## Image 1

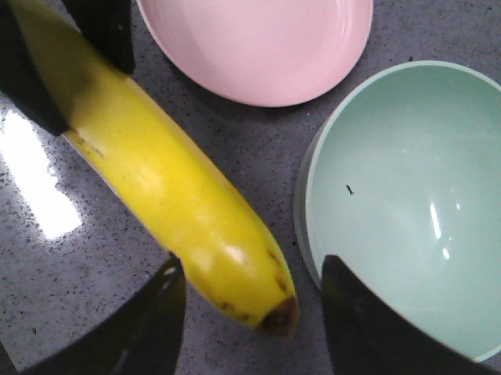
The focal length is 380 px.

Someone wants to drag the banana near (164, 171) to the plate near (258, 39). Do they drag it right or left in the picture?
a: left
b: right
b
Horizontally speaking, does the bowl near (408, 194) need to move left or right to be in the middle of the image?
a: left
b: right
a
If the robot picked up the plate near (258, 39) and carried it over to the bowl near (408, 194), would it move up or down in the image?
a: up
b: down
b
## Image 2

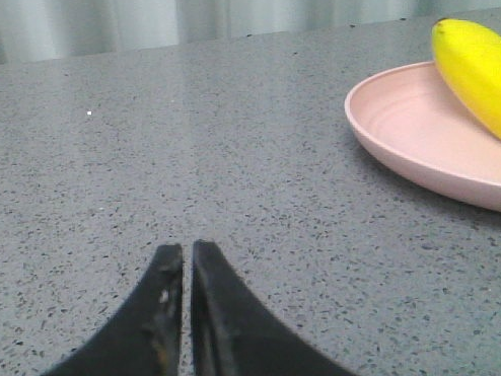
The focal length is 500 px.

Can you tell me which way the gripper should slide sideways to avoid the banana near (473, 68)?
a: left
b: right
a
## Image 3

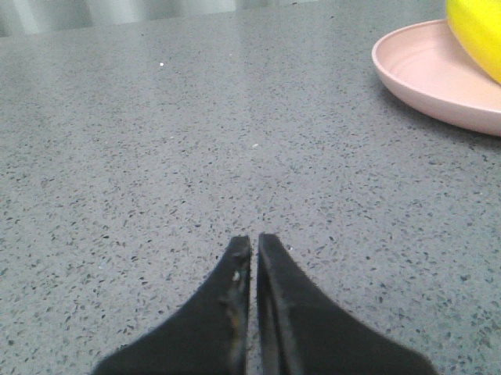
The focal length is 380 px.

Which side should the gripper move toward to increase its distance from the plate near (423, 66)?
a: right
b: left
b
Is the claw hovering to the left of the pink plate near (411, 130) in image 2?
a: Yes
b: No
a
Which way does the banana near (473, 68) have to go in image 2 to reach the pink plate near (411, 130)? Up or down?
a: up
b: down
b
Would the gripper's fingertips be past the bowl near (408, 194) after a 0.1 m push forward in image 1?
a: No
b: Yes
a
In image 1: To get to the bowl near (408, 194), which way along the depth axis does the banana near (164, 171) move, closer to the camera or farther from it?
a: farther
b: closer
a
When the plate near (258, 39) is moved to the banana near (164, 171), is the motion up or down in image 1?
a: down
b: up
a
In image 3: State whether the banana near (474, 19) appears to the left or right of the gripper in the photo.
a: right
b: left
a
